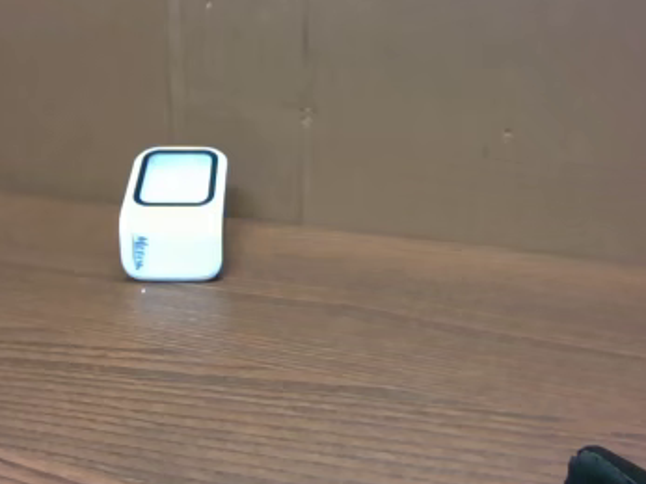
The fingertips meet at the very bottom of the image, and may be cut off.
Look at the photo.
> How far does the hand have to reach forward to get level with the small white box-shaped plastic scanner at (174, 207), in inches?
17 inches from the fingertips.
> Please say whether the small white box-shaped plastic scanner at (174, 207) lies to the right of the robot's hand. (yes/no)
no
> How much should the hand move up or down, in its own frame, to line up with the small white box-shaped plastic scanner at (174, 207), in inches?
It's 4 inches down in the gripper's frame.
